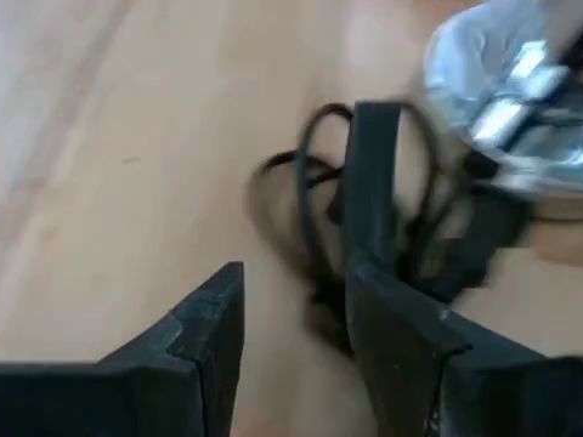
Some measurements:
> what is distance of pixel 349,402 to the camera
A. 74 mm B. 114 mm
B. 114 mm
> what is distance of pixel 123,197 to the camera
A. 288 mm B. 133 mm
B. 133 mm
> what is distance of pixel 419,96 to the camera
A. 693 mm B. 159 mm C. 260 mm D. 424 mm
B. 159 mm
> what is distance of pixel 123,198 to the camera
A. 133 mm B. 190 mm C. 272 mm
A. 133 mm
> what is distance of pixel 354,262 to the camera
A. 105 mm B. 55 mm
A. 105 mm
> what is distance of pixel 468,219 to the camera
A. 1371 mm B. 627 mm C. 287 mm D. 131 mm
D. 131 mm
